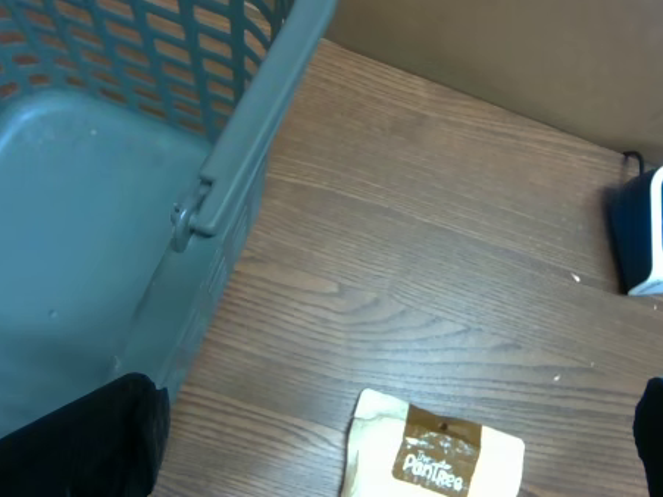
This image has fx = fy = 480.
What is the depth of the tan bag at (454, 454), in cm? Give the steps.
Physical size ≈ 15.8 cm
Edge pixels: (349, 442), (523, 463)
Apparent size = sqrt((523 - 349)^2 + (463 - 442)^2) = 175 px
Distance from the camera = focal length * physical size / apparent size = 480 * 15.8 / 175 = 43.3 cm
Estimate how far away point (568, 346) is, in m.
0.480
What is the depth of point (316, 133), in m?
0.494
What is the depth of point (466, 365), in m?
0.453
